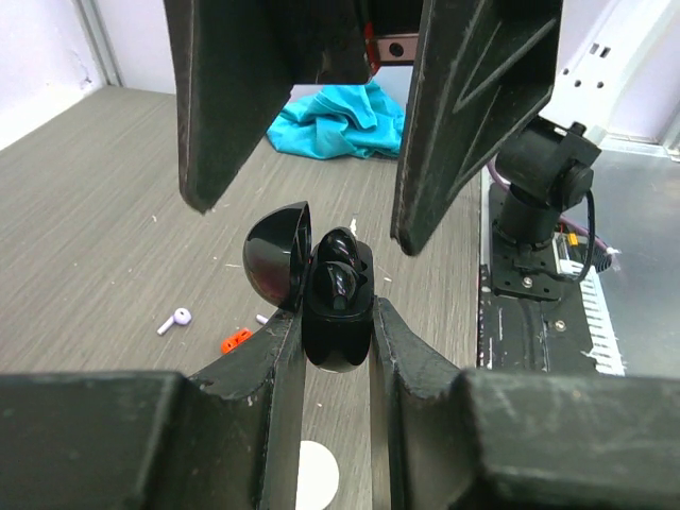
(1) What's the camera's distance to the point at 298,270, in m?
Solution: 0.118 metres, roughly.
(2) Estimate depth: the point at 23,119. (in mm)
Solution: 666 millimetres from the camera.
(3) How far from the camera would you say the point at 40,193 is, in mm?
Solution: That's 545 millimetres.
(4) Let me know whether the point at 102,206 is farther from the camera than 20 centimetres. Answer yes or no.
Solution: yes
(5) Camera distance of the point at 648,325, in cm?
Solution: Roughly 41.2 centimetres from the viewpoint.
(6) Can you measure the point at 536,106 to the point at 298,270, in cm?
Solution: Estimated: 9.2 centimetres.
